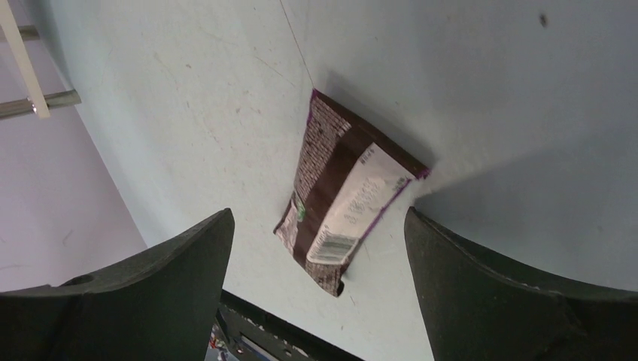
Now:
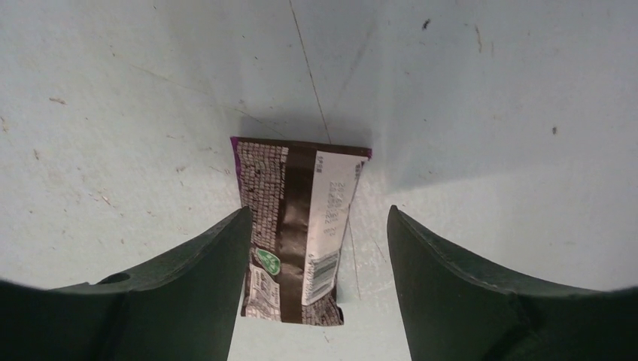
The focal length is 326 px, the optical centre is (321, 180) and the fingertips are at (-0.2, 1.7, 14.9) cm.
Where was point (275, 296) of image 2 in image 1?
[293, 237]
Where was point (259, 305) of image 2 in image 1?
[285, 234]
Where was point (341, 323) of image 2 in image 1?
[335, 295]
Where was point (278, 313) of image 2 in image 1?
[292, 250]
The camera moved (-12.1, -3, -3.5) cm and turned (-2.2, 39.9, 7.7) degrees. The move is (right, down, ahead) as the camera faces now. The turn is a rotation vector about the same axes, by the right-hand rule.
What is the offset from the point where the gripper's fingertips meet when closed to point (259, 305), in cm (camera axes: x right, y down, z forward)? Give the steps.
Match in image 1: (285, 234)
Lens distortion: small
Without the rotation = (285, 234) rotated by (2.2, -39.9, -7.7) degrees = (-4, 267)
Disparity in x = -4 - 259 = -263 px
Pixels from centre = -4 - 321 = -325 px
Depth = (focal length * move right - pixels from centre * move ahead) / disparity = (326 * (-12.1) - (-325) * (-3.5)) / (-263) = (-3944.6 - 1137.5) / (-263) = -5082.1 / (-263) = 19.3 cm
Right of the camera = (x - centre x) * depth / focal length = (259 - 321) * 19.3 / 326 = -3.7 cm
Down from the camera = (y - centre y) * depth / focal length = (305 - 180) * 19.3 / 326 = 7.4 cm
From the fingertips = (right, down, depth) - fingertips = (-3.7, 7.4, 19.3) - (-0.2, 1.7, 14.9) = (-3.5, 5.7, 4.4) cm
Is that point where the fingertips would close? no
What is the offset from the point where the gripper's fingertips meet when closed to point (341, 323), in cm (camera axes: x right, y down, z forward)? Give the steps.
Match in image 1: (335, 295)
Lens distortion: small
Without the rotation = (335, 295) rotated by (2.2, -39.9, -7.7) degrees = (95, 320)
Disparity in x = 95 - 341 = -246 px
Pixels from centre = 95 - 321 = -226 px
Depth = (focal length * move right - pixels from centre * move ahead) / disparity = (326 * (-12.1) - (-226) * (-3.5)) / (-246) = (-3944.6 - 791) / (-246) = -4735.6 / (-246) = 19.3 cm
Right of the camera = (x - centre x) * depth / focal length = (341 - 321) * 19.3 / 326 = 1.2 cm
Down from the camera = (y - centre y) * depth / focal length = (323 - 180) * 19.3 / 326 = 8.5 cm
From the fingertips = (right, down, depth) - fingertips = (1.2, 8.5, 19.3) - (-0.2, 1.7, 14.9) = (1.4, 6.8, 4.4) cm
Is that point where the fingertips would close? no
